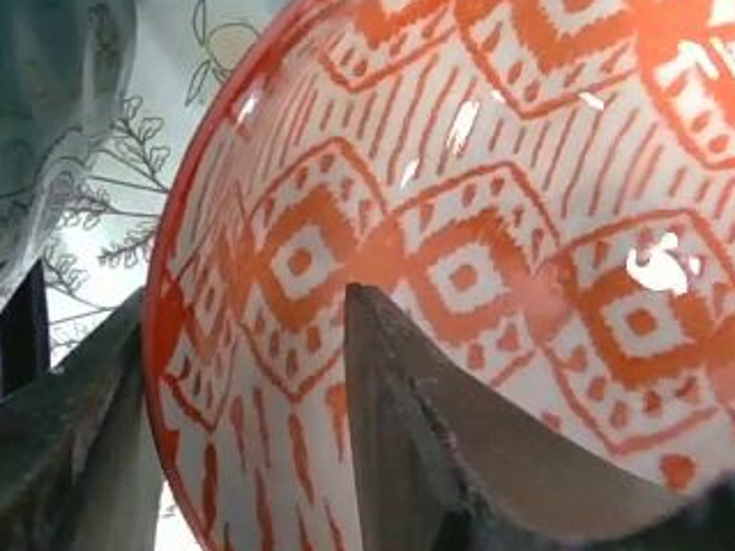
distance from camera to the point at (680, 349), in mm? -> 160 millimeters from the camera.
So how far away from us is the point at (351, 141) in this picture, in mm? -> About 145 millimeters from the camera.
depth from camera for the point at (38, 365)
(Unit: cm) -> I'd say 16.9 centimeters.
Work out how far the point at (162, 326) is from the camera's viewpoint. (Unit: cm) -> The camera is 12.8 centimeters from the point at (162, 326).
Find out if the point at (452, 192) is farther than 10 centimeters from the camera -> Yes.
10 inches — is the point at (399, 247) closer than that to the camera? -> Yes.
